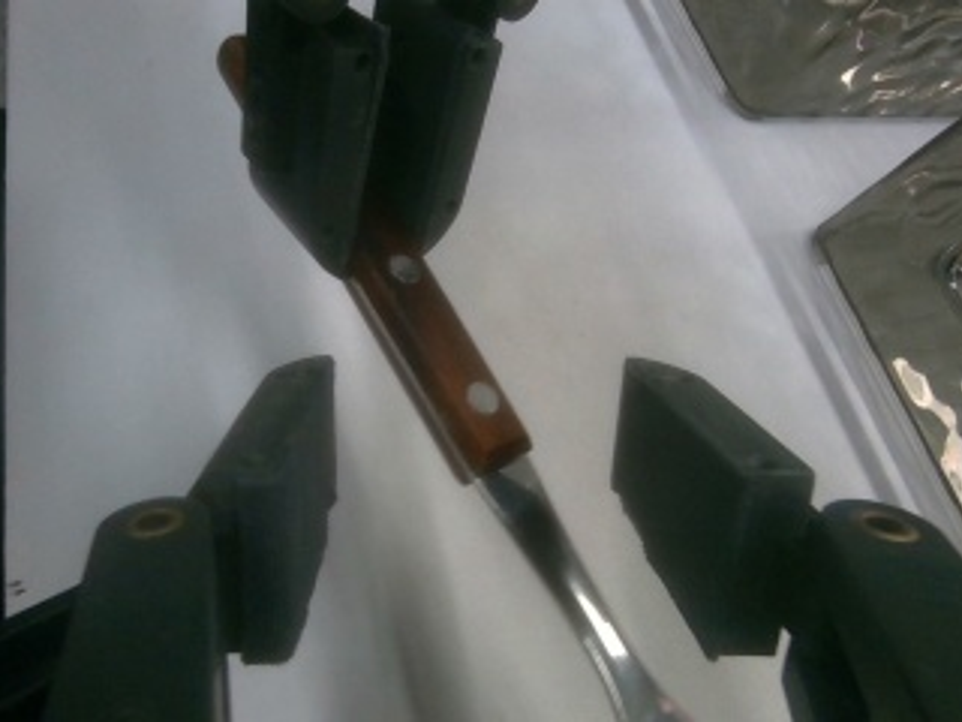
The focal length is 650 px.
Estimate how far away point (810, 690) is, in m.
0.064
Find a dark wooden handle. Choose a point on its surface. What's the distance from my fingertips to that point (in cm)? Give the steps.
Where the fingertips would meet: at (468, 411), depth ≈ 11.2 cm
Dark wooden handle: at (476, 428), depth ≈ 10.2 cm
Ahead = object depth - fingertip depth = 10.2 - 11.2 = -1.0 cm
Right of the fingertips ≈ 0.0 cm
Down from the fingertips ≈ 0.2 cm
Distance = √(ahead² + right² + down²) = √((-1.0)² + 0.0² + 0.2²) = 1.0 cm
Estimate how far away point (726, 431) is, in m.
0.076
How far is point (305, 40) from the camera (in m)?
0.087
